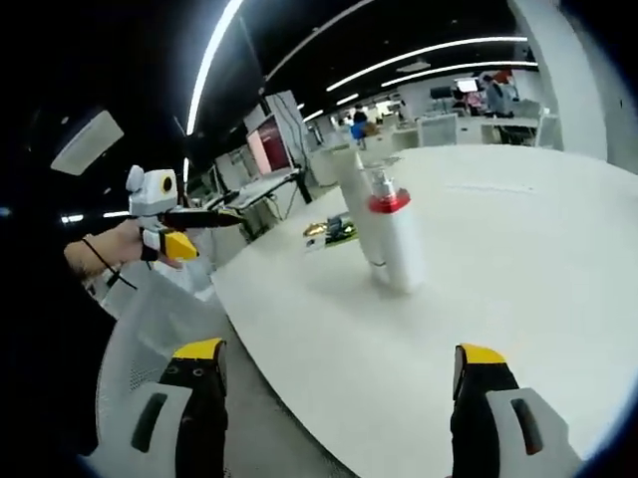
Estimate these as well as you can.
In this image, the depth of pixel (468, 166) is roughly 21.7 in.
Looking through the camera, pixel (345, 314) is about 10.6 in away.
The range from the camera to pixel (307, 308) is 12.0 in.
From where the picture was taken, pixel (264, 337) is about 11.1 in away.
